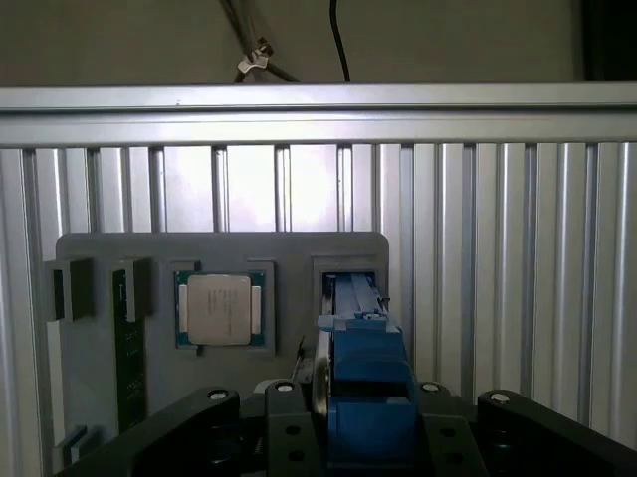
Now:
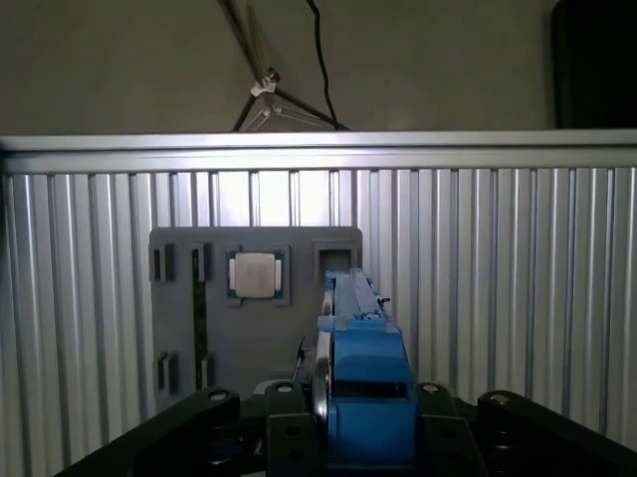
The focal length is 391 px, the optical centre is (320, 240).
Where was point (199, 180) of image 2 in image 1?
[134, 160]
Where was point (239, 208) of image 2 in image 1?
[198, 203]
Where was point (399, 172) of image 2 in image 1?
[445, 148]
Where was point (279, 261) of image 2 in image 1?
[257, 288]
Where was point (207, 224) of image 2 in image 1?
[148, 228]
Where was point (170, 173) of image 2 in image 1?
[89, 149]
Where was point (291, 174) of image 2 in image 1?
[277, 151]
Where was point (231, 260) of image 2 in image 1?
[181, 287]
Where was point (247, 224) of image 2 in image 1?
[210, 228]
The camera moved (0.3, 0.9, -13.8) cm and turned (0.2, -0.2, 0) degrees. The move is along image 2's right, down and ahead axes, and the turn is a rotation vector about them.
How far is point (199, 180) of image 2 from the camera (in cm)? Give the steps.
Match in image 1: (134, 160)
Lens distortion: small
Without the rotation = (134, 160) rotated by (-0.2, 0.2, 0) degrees = (136, 162)
Parallax in x = 136 − 199 = -63 px
Pixels from centre = 136 − 320 = -184 px
Depth = (focal length × move right − pixels from centre × move ahead) / parallax = (391 × 0.3 − (-184) × (-13.8)) / (-63) = (117.3 − 2539.2) / (-63) = -2421.9 / (-63) = 38.4 cm
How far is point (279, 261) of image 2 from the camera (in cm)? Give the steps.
Match in image 1: (257, 288)
Lens distortion: small
Without the rotation = (257, 288) rotated by (-0.2, 0.2, 0) degrees = (258, 289)
Parallax in y = 289 − 261 = 28 px
Pixels from centre = 289 − 240 = 49 px
Depth = (focal length × move down − pixels from centre × move ahead) / parallax = (391 × 0.9 − 49 × (-13.8)) / 28 = (351.9 − (-676.2)) / 28 = 1028.1 / 28 = 36.7 cm
